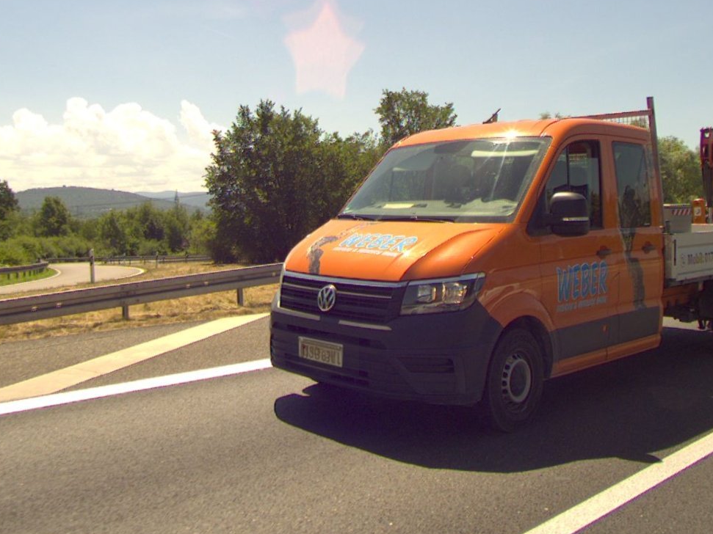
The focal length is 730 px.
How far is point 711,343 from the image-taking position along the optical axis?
8724 mm

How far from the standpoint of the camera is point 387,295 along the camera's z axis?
5536 millimetres

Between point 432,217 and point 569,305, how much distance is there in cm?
120

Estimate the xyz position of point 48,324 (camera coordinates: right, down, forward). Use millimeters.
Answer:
(-3944, 714, 9076)

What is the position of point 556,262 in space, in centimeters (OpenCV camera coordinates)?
(145, -4, 554)

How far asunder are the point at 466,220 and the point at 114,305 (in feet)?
19.2

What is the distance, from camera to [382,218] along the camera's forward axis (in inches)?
247

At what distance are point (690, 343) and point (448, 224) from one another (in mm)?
4446

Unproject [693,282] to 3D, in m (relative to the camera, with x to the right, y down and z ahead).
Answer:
(3.71, 0.15, 8.51)

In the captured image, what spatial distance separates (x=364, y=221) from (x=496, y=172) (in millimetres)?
2323

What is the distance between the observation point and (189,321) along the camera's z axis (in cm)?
969

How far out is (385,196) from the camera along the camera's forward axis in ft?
22.5

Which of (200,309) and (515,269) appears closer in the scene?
(515,269)

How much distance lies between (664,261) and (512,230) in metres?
2.21

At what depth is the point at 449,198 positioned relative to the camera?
641 centimetres

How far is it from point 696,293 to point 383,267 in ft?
15.4

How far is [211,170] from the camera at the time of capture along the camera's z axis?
4000cm

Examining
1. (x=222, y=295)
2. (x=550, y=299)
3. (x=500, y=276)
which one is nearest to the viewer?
(x=500, y=276)

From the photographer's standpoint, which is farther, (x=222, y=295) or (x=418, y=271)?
(x=222, y=295)

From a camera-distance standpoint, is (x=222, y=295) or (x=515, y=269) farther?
(x=222, y=295)

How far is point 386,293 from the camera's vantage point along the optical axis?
18.7 feet

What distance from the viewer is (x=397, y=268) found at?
544cm

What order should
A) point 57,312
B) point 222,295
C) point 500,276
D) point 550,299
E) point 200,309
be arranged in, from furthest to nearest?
point 222,295
point 200,309
point 57,312
point 550,299
point 500,276
